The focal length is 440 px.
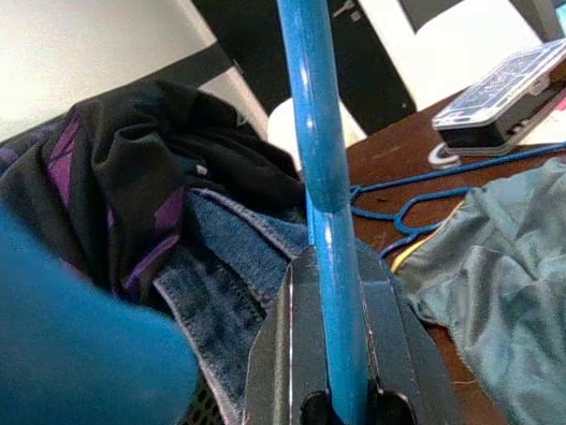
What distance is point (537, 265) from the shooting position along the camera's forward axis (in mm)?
225

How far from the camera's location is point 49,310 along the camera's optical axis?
7.2cm

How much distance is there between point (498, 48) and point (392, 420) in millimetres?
1156

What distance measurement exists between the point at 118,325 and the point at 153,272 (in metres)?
0.161

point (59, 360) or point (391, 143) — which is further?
point (391, 143)

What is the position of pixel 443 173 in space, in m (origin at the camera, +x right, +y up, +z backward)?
(0.171, 0.042, -0.461)

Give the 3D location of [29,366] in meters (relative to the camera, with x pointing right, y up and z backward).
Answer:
(-0.040, -0.024, -0.072)

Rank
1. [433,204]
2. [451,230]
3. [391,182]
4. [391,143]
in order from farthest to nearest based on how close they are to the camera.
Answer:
1. [391,143]
2. [391,182]
3. [433,204]
4. [451,230]

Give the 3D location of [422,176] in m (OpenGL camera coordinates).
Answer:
(0.157, 0.041, -0.486)

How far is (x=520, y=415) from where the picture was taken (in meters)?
0.161

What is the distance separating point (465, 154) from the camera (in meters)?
0.465

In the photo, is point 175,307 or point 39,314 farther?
point 175,307

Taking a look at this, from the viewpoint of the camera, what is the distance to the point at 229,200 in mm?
257

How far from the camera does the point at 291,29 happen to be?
2.35 inches

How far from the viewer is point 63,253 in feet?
0.775

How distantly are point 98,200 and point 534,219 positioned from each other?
0.244m

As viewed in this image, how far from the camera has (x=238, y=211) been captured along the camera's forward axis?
24.8 cm

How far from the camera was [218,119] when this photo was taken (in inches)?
12.18

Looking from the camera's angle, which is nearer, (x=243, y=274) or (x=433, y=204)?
(x=243, y=274)

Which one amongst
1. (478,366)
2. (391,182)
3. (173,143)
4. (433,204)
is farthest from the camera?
(391,182)

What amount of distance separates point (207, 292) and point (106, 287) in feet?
0.185

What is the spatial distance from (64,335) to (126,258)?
165 millimetres

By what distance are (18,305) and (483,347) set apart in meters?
0.201
